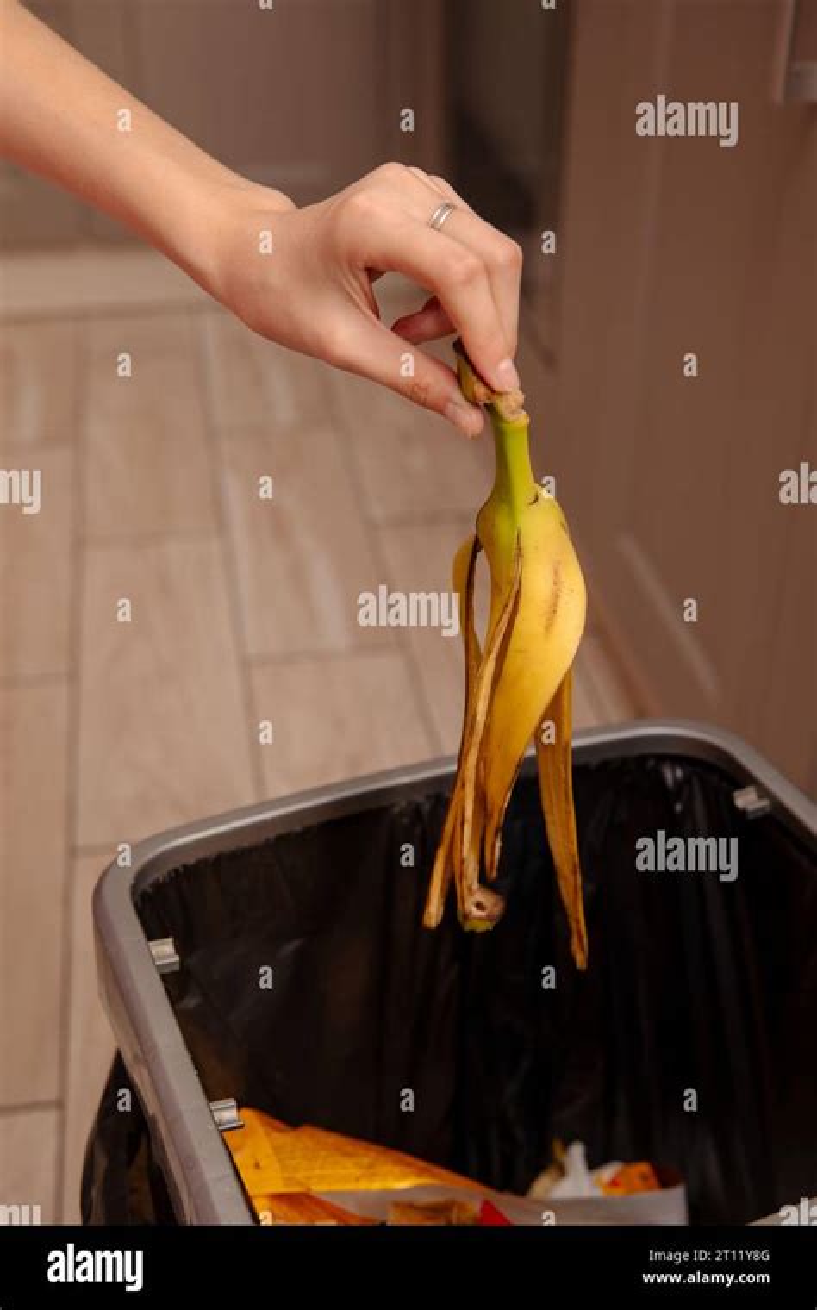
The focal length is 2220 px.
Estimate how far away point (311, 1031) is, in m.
0.92
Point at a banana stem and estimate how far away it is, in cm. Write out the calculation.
Position in the image: (504, 435)
Edges: (457, 340), (528, 504)
Apparent size = sqrt((528 - 457)**2 + (504 - 340)**2) = 179 px
Physical size ~ 5.7 cm
Distance = focal length * physical size / apparent size = 2220 * 5.7 / 179 = 70.7 cm
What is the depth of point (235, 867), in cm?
87.5
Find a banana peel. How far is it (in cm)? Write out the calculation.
Position in the image: (512, 678)
Edges: (492, 926), (517, 393)
Apparent size = sqrt((517 - 492)**2 + (926 - 393)**2) = 534 px
Physical size ~ 17.7 cm
Distance = focal length * physical size / apparent size = 2220 * 17.7 / 534 = 73.6 cm
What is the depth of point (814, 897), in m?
0.86
